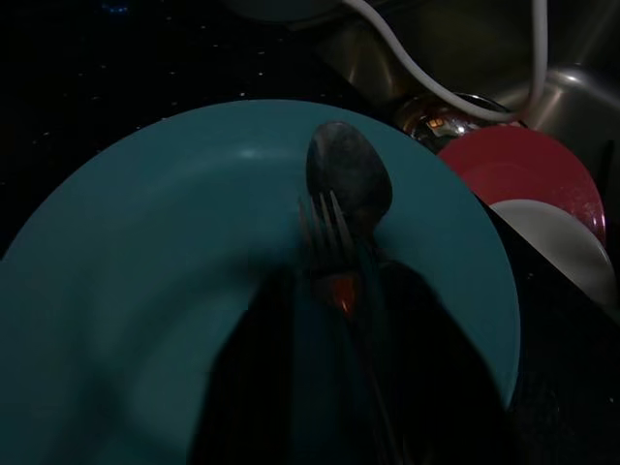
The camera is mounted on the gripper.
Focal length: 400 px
Camera distance of point (419, 234)?
[a] 303 millimeters [b] 70 millimeters [c] 186 millimeters [d] 115 millimeters
-> c
Work out how far point (536, 380) is from the camera's viewpoint.
[a] 155 millimeters [b] 278 millimeters [c] 497 millimeters [d] 87 millimeters
-> a
Is point (352, 214) located more distant from the camera compared to point (531, 405)?
[a] Yes [b] No
-> a
Not the pixel distance, the real one: how far is point (531, 405) from point (536, 380)? I need it in millimetres. Roughly is fine.
-> 11 millimeters
Range to point (74, 303)?
[a] 233 millimeters [b] 161 millimeters
-> b
Please determine how far apart point (352, 214) and point (419, 234) are.
[a] 62 millimeters [b] 18 millimeters [c] 116 millimeters [d] 34 millimeters
-> d
